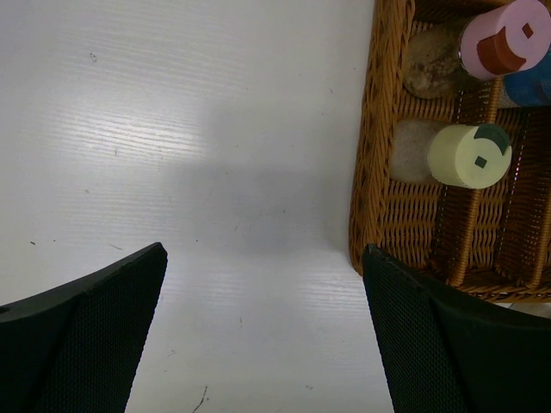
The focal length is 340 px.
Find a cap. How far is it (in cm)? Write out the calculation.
Location: (467, 157)
Edges: (469, 126), (469, 188)
Size in pixels = 188 - 126 = 62 px
Real size ≈ 4.4 cm
Depth = focal length · real size / size in pixels = 340 · 4.4 / 62 = 24.1 cm
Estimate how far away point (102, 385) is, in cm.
9.6
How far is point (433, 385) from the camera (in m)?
0.079
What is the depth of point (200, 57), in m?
0.300
